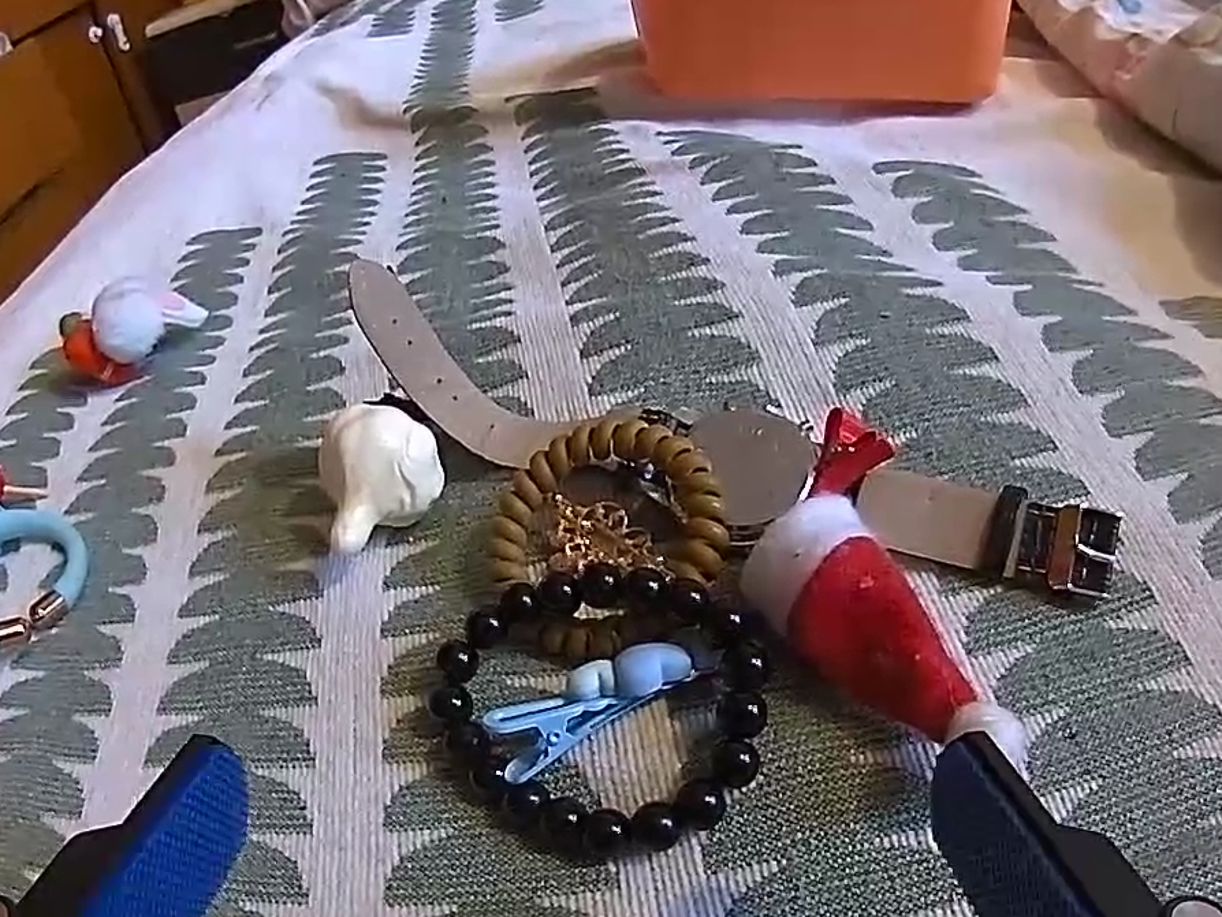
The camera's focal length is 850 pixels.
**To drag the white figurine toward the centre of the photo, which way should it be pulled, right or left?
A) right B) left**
A

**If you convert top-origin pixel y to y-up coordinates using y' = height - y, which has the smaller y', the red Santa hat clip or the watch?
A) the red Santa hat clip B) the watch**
A

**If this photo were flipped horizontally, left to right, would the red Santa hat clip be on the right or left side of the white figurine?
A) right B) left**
B

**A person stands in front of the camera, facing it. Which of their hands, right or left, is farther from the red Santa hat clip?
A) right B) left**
A

